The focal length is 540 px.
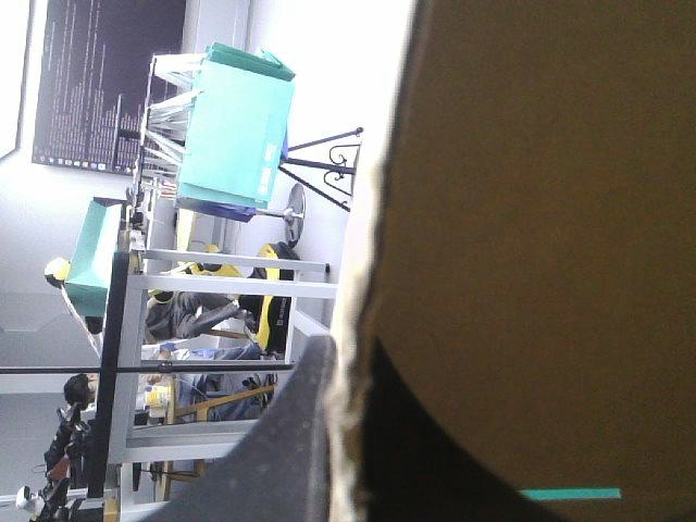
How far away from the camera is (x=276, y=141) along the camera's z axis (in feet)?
7.193

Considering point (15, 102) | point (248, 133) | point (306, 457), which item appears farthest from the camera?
point (15, 102)

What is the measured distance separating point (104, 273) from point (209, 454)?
3.599 feet

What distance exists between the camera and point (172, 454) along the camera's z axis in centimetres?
273.9

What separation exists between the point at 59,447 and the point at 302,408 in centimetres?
382.5

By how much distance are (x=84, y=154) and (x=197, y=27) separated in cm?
168.9

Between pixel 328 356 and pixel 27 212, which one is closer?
pixel 328 356

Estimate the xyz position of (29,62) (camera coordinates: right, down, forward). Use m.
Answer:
(-2.931, -1.607, 5.079)

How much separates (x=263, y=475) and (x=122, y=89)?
19.316 ft

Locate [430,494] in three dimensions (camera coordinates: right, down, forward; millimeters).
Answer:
(10, 30, 63)

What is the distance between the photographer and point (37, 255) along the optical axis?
5408 mm

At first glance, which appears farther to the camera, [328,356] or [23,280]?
[23,280]

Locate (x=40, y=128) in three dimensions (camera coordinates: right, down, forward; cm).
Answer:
(-292.0, -101.8, 524.1)

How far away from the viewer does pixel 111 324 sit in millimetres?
2203

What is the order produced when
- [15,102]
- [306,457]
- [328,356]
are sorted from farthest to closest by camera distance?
[15,102] > [328,356] > [306,457]

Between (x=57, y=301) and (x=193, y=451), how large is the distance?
3506 mm

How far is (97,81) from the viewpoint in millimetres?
5269

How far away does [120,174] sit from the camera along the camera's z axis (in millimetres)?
5472

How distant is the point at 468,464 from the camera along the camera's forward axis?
0.071 metres

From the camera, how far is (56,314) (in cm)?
550.8

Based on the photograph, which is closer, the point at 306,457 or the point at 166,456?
the point at 306,457

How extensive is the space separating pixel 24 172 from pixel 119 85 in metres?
1.234

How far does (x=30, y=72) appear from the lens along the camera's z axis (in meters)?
5.091
